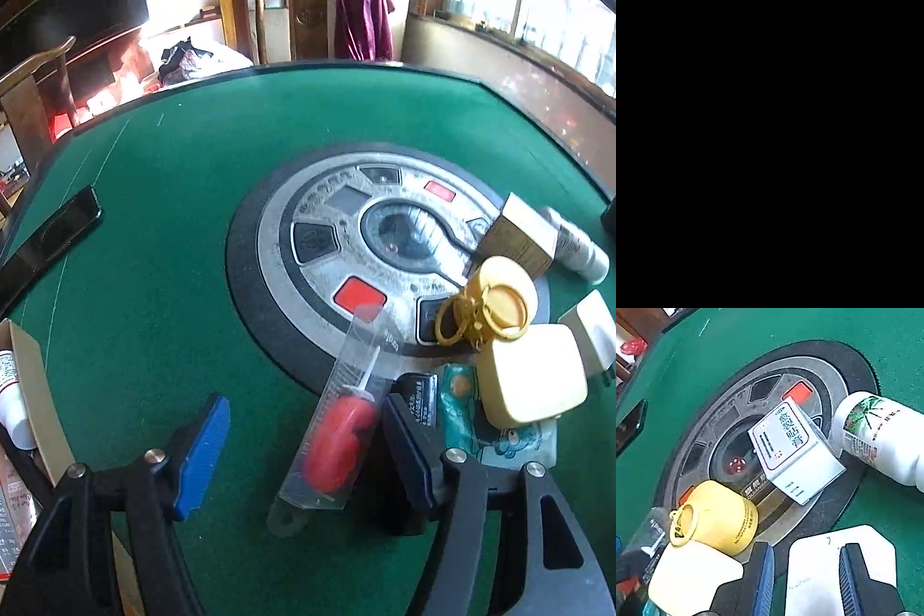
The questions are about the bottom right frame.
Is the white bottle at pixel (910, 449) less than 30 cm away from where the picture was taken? Yes
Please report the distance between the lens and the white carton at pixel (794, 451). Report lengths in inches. Around 7.3 in
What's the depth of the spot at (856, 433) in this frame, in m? Around 0.168 m
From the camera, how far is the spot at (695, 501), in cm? Around 22.1 cm
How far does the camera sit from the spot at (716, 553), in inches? Around 7.5 in
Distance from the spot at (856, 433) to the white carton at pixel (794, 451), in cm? Around 3.4 cm
